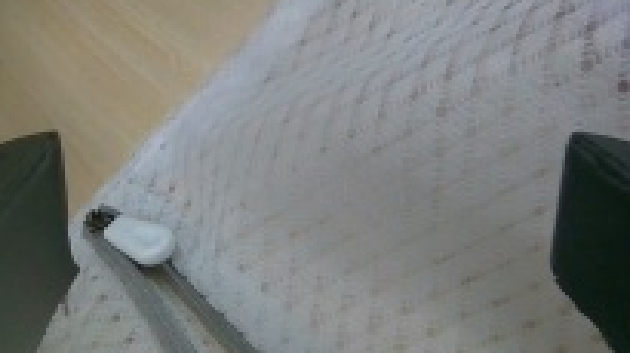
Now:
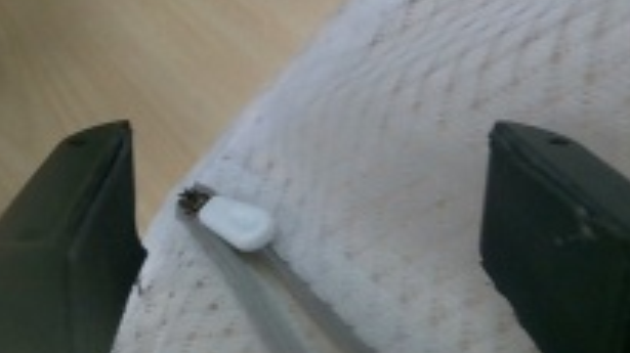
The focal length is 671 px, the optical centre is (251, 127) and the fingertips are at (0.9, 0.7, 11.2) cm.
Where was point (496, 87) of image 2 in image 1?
[367, 119]
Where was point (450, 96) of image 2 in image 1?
[329, 127]
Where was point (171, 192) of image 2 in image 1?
[78, 213]
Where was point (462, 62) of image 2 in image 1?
[340, 98]
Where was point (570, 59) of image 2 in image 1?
[425, 97]
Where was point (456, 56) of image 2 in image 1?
[335, 92]
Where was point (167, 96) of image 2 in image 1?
[76, 124]
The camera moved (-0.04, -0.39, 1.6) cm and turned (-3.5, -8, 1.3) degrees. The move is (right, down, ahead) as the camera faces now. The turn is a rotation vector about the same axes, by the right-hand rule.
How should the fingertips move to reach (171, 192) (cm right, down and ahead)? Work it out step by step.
Match in image 1: (78, 213)
Lens distortion: small
Corrected for the turn = (78, 213) rotated by (3.5, 8, -1.3) degrees = (177, 173)
Disparity in y = 173 - 192 = -19 px
Pixels from centre = 173 - 127 = 46 px
Depth = (focal length * move down - pixels from centre * move ahead) / disparity = (671 * (-0.39) - 46 * 1.6) / (-19) = (-261.69 - 73.6) / (-19) = -335.29 / (-19) = 17.6 cm
Right of the camera = (x - centre x) * depth / focal length = (171 - 251) * 17.6 / 671 = -2.1 cm
Down from the camera = (y - centre y) * depth / focal length = (192 - 127) * 17.6 / 671 = 1.7 cm
Offset = (right, down, depth) - fingertips = (-2.1, 1.7, 17.6) - (0.9, 0.7, 11.2) = (-3.0, 1.0, 6.4) cm
Between the fingers? no
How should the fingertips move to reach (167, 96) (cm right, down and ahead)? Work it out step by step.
Match in image 1: (76, 124)
Lens distortion: small
Corrected for the turn = (76, 124) rotated by (3.5, 8, -1.3) degrees = (172, 86)
Disparity in y = 86 - 96 = -10 px
Pixels from centre = 86 - 127 = -41 px
Depth = (focal length * move down - pixels from centre * move ahead) / disparity = (671 * (-0.39) - (-41) * 1.6) / (-10) = (-261.69 - (-65.6)) / (-10) = -196.09 / (-10) = 19.6 cm
Right of the camera = (x - centre x) * depth / focal length = (167 - 251) * 19.6 / 671 = -2.5 cm
Down from the camera = (y - centre y) * depth / focal length = (96 - 127) * 19.6 / 671 = -0.9 cm
Offset = (right, down, depth) - fingertips = (-2.5, -0.9, 19.6) - (0.9, 0.7, 11.2) = (-3.4, -1.6, 8.4) cm
Between the fingers? no
